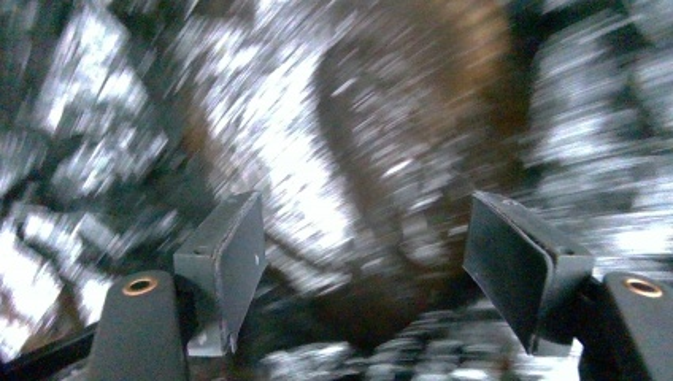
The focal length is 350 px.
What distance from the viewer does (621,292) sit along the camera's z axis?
2.43 inches

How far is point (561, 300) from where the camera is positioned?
0.227 ft

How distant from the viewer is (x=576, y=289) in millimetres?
68

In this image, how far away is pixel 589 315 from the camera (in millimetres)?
66

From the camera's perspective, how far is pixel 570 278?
6.7cm

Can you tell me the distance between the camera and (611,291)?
6.2 cm

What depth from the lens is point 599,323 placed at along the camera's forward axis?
63 mm

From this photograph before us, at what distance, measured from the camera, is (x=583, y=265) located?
67mm
